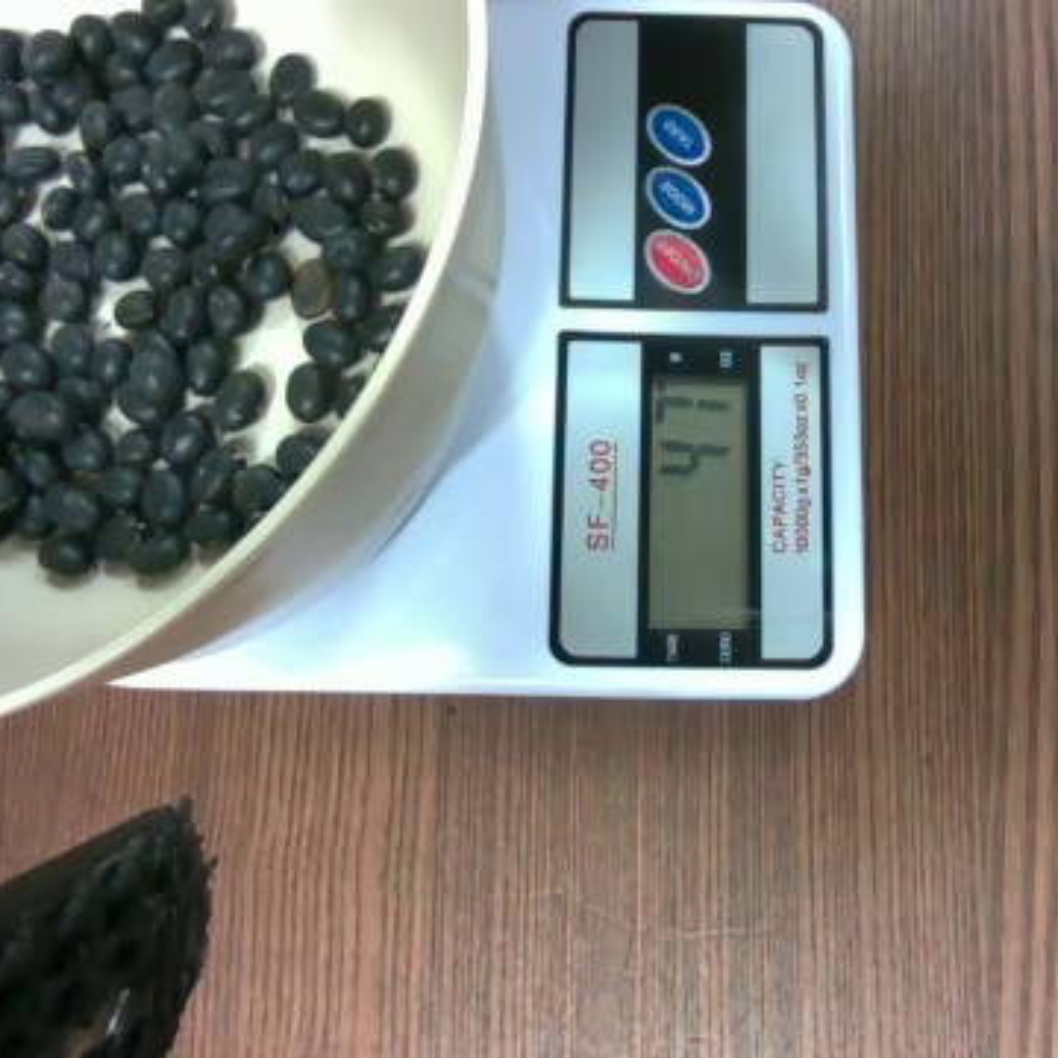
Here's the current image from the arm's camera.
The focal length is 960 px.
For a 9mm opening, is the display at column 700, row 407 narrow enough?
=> No
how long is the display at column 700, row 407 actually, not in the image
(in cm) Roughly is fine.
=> 5
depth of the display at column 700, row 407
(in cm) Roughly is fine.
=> 20
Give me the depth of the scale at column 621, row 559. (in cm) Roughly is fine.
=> 19
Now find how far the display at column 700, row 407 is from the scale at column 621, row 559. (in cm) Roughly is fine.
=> 4
